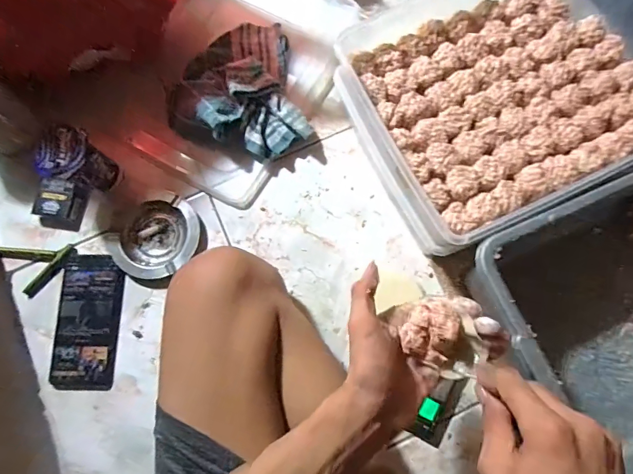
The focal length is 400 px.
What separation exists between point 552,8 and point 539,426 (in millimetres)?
497

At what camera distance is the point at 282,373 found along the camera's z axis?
0.414 metres

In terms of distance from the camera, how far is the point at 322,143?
1.868ft

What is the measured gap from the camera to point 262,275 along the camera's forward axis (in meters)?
0.432

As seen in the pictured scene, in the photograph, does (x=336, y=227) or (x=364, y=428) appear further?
(x=336, y=227)

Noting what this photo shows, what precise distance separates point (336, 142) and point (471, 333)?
328 millimetres

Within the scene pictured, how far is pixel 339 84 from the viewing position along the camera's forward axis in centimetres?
51.5

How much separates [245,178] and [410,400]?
1.165ft

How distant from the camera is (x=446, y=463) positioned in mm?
477

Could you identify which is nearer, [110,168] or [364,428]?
[364,428]

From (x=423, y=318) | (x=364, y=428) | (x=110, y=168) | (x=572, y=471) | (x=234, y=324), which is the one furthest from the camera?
(x=110, y=168)

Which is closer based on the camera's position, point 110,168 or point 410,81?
point 410,81

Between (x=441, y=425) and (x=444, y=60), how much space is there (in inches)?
17.70

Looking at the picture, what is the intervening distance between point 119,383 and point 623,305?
644 mm

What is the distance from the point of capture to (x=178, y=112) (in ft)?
1.759

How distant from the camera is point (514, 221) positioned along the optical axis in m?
0.413

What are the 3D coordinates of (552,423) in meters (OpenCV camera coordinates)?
(0.158, 0.125, 0.266)

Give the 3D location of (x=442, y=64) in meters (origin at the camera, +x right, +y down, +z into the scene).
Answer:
(0.156, -0.213, 0.490)

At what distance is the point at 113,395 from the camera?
499 millimetres

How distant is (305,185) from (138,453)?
0.399 m

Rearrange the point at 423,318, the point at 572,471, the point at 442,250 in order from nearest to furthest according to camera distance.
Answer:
the point at 572,471 → the point at 423,318 → the point at 442,250

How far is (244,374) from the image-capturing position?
1.294 ft

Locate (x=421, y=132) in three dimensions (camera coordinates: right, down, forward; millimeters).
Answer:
(124, -123, 468)
